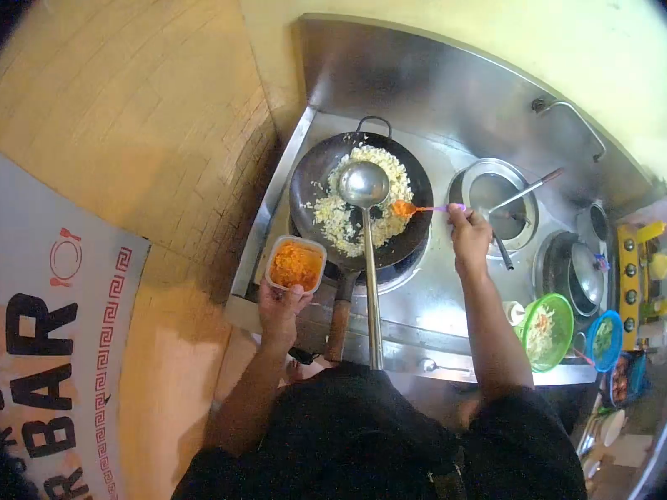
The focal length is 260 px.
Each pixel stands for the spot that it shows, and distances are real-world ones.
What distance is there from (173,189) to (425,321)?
0.780 metres

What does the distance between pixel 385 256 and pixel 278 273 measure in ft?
0.893

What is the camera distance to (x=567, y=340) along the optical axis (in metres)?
0.495

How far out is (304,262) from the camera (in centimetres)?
48.5

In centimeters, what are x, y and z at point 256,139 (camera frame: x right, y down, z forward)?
(-31.4, -44.6, 93.9)

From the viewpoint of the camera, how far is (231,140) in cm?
79.2

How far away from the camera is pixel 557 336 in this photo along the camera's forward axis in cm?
53.0

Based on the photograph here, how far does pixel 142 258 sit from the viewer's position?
0.540m

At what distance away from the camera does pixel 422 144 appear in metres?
0.785

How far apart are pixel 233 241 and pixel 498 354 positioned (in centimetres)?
101.8

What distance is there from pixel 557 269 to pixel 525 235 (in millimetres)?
184

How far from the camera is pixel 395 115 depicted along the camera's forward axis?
78.5 centimetres

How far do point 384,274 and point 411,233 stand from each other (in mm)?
125

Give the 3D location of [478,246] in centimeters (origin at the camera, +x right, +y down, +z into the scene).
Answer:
(22.6, -0.5, 35.4)

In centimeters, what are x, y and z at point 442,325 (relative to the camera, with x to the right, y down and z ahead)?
(29.8, 20.8, 63.7)

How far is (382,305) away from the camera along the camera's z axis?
678mm

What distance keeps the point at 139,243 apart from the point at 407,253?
683 millimetres

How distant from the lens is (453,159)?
0.752 meters
